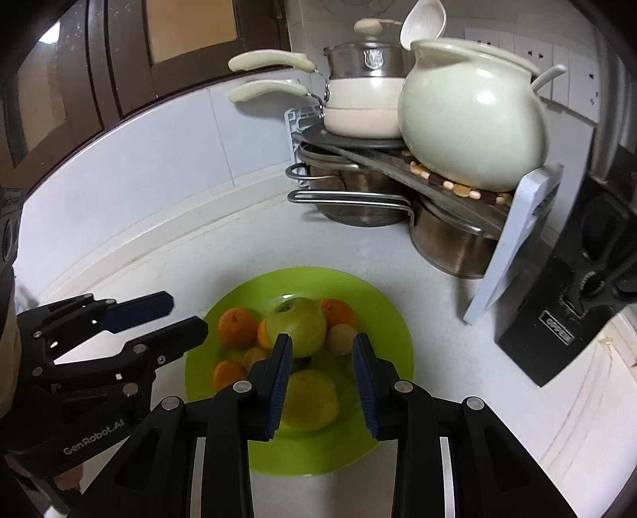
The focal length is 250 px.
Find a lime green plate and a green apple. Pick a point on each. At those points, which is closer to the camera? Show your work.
Lime green plate: pixel (381, 314), depth ≈ 23.5 cm
Green apple: pixel (296, 326), depth ≈ 17.9 cm
Comparison: 17.9 < 23.5
Answer: green apple
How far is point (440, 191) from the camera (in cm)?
18.7
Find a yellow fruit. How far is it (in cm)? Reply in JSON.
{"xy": [310, 398], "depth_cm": 15.5}
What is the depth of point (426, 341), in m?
0.227
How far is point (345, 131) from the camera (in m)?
0.286
